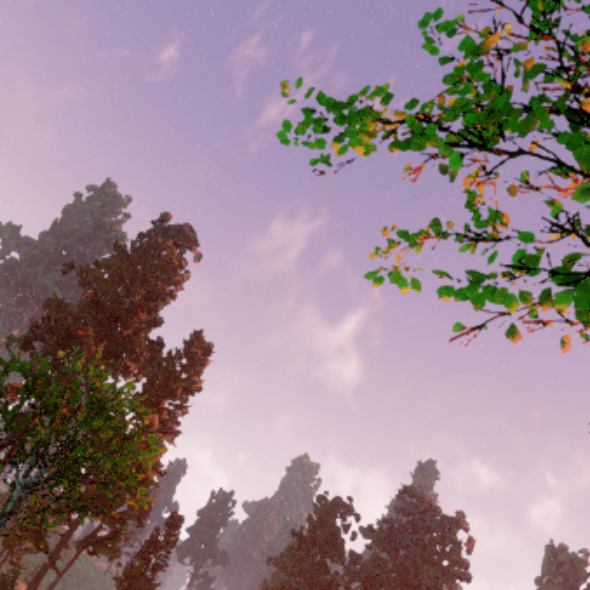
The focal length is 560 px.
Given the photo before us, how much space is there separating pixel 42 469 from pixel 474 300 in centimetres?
1844

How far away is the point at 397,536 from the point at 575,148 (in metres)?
73.0

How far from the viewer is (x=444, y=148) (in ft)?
17.5

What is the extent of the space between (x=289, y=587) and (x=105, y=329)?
34765mm

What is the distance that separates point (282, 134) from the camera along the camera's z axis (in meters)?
5.25

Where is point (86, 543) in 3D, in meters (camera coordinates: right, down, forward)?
(-20.44, 23.69, 53.95)

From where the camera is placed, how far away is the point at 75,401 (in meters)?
19.9

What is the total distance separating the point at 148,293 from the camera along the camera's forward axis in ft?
191

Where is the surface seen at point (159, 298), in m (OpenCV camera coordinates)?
(-15.37, 0.10, 60.84)

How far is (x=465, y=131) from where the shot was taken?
514 centimetres

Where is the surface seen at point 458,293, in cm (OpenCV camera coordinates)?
(178, -6, 642)

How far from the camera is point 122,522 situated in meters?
56.3

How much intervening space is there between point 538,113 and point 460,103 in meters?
1.98

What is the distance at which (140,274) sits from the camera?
2182 inches

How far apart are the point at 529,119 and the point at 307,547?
72.0 m

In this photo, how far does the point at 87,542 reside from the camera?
54206mm

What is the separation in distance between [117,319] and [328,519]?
36.4m

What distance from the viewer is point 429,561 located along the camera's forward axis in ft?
239
